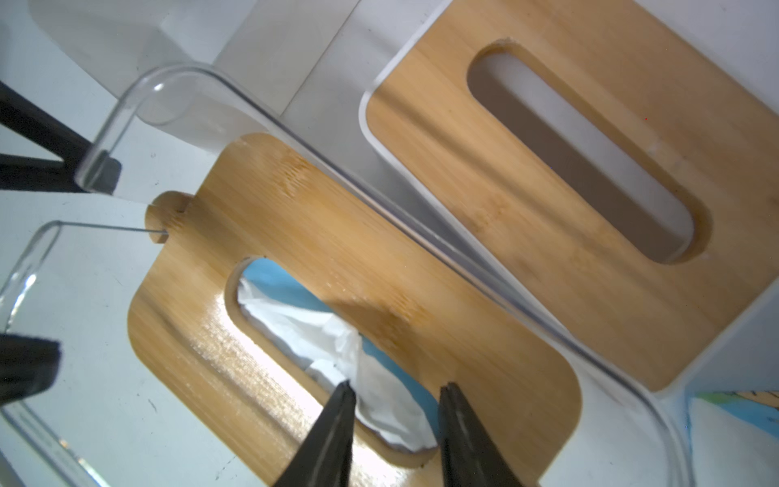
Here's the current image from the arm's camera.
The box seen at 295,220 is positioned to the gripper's left.
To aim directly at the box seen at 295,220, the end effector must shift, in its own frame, up.
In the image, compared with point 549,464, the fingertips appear higher.
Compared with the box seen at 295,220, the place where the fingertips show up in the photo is lower.
